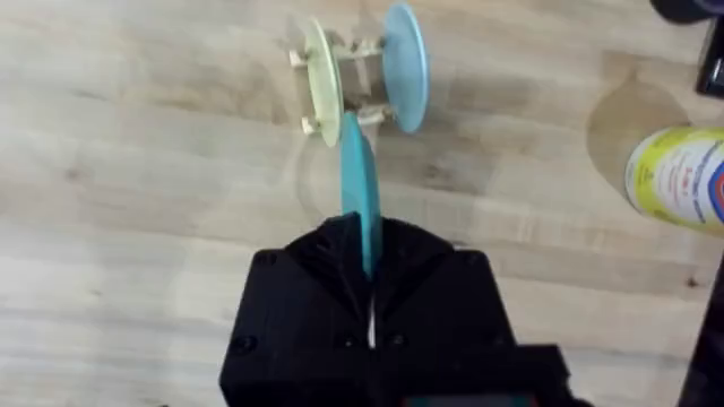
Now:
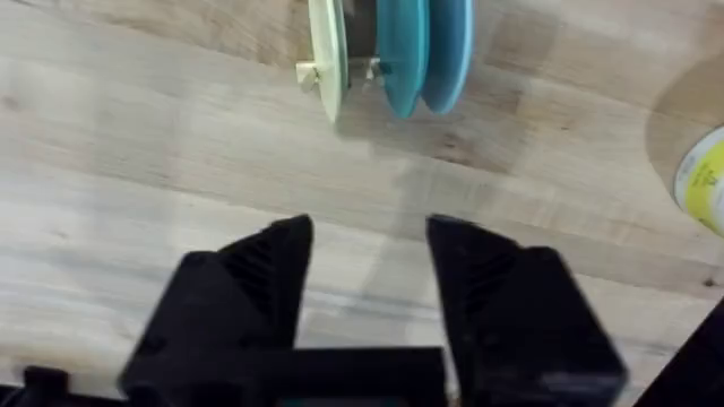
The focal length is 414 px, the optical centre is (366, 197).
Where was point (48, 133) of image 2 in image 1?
[101, 198]
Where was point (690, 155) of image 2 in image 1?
[630, 162]
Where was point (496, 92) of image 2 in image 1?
[461, 128]
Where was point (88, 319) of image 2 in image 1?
[113, 386]
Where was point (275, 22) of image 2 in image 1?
[286, 92]
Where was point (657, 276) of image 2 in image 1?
[642, 281]
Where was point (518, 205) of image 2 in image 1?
[500, 223]
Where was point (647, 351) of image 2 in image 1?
[660, 364]
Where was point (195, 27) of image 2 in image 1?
[225, 102]
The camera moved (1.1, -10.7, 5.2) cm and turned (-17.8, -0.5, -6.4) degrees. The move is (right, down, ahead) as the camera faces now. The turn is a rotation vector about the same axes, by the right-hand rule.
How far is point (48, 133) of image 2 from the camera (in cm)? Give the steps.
Same point in image 1: (101, 198)
Lens distortion: small
Without the rotation = (101, 198) rotated by (17.8, 0.5, 6.4) degrees = (99, 34)
Disparity in y = 34 - 133 = -99 px
Pixels from centre = 34 - 197 = -163 px
Depth = (focal length * move down - pixels from centre * move ahead) / disparity = (414 * (-10.7) - (-163) * 5.2) / (-99) = (-4429.8 - (-847.6)) / (-99) = -3582.2 / (-99) = 36.2 cm
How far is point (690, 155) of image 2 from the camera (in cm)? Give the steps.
Same point in image 1: (630, 162)
Lens distortion: small
Without the rotation = (630, 162) rotated by (17.8, 0.5, 6.4) degrees = (663, 58)
Disparity in y = 58 - 155 = -97 px
Pixels from centre = 58 - 197 = -139 px
Depth = (focal length * move down - pixels from centre * move ahead) / disparity = (414 * (-10.7) - (-139) * 5.2) / (-97) = (-4429.8 - (-722.8)) / (-97) = -3707 / (-97) = 38.2 cm
